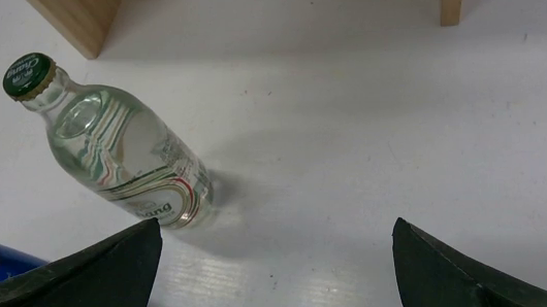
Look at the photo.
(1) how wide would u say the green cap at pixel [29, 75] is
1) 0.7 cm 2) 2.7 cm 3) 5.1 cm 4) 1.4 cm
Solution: 2
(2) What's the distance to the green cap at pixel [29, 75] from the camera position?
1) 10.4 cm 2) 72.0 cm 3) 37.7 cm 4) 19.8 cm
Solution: 4
